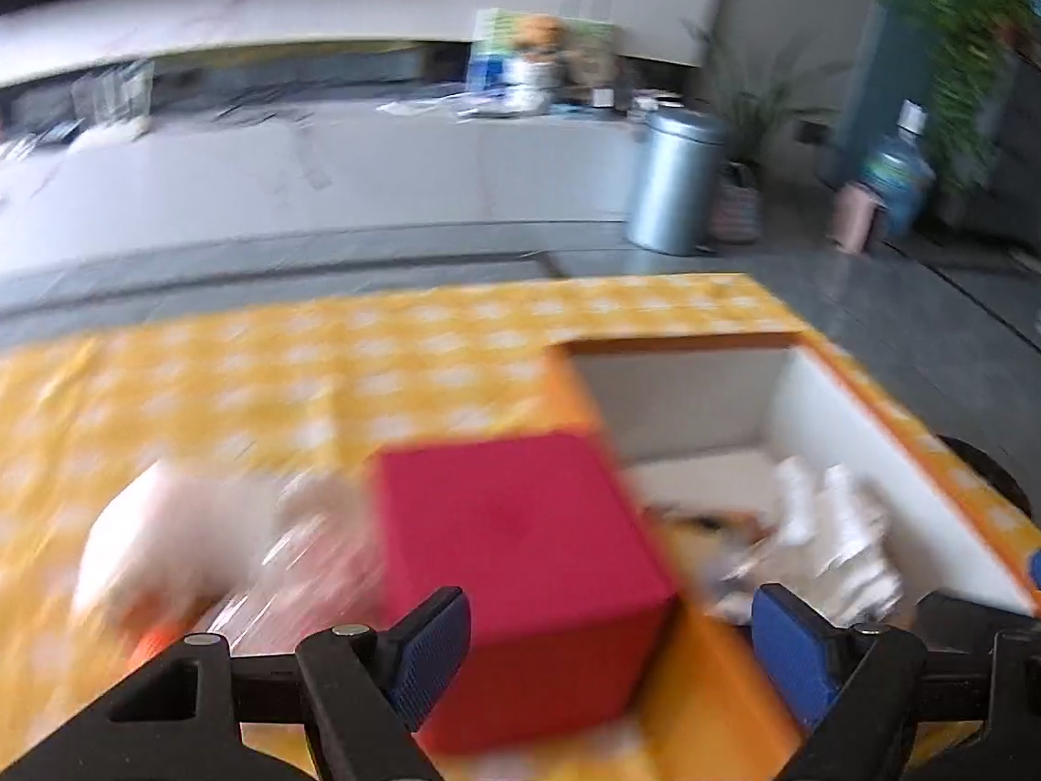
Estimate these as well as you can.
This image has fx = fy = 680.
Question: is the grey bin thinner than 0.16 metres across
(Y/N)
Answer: N

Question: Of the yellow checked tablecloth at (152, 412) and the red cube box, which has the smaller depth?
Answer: red cube box

